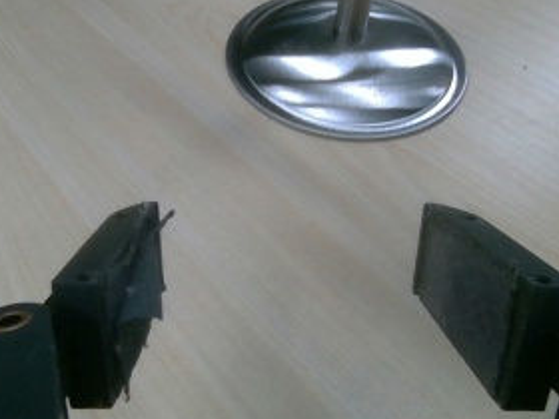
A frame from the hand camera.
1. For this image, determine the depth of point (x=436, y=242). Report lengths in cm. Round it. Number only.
9
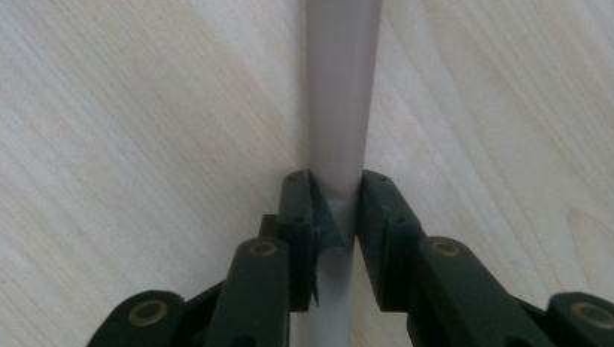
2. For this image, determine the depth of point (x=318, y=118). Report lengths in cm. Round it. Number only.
9
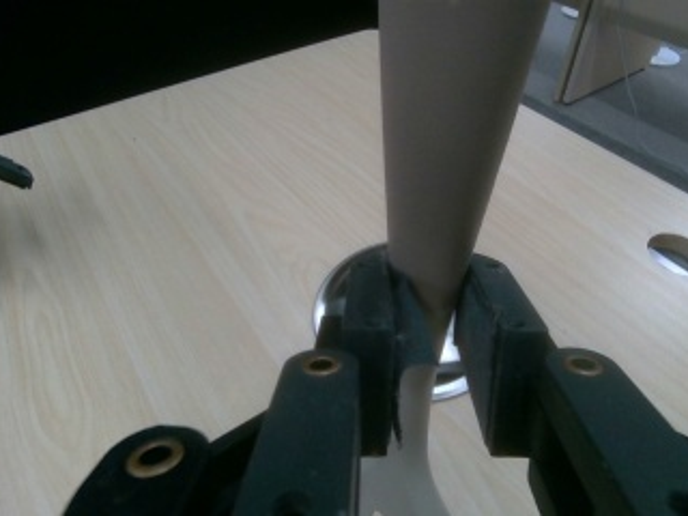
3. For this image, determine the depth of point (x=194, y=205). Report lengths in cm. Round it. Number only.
45
